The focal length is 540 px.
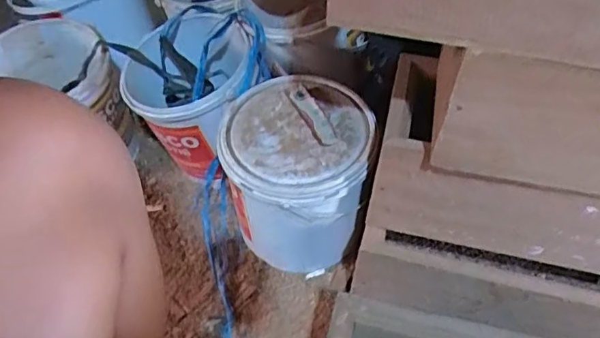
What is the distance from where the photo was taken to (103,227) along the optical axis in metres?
0.31

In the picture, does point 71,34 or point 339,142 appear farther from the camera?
point 71,34

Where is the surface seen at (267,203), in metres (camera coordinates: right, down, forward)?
(-0.034, 0.036, 0.568)

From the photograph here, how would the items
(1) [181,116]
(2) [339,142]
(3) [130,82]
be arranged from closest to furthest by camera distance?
(2) [339,142] → (1) [181,116] → (3) [130,82]

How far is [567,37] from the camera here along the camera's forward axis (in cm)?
35.2

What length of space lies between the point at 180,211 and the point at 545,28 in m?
0.56

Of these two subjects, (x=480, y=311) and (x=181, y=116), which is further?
(x=181, y=116)

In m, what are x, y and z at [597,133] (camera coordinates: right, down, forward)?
(0.226, -0.027, 0.412)

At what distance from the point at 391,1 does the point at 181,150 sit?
1.418 ft

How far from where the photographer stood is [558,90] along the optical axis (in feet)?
1.27

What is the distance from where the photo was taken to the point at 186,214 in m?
0.77

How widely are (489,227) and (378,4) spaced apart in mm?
290

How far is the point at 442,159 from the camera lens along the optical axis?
467 millimetres

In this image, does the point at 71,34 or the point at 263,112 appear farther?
the point at 71,34

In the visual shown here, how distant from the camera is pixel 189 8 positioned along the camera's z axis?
2.338ft

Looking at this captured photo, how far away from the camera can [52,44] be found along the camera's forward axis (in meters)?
0.80

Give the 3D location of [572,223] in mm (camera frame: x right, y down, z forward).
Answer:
(256, 52, 511)

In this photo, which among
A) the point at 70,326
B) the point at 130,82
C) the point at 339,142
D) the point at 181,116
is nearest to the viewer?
the point at 70,326

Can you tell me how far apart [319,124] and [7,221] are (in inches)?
13.59

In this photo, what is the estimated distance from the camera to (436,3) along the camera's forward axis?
35.4cm

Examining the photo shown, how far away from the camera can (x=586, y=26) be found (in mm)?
345

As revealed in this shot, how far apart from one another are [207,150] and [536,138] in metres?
0.42

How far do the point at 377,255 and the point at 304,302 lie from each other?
0.14 meters
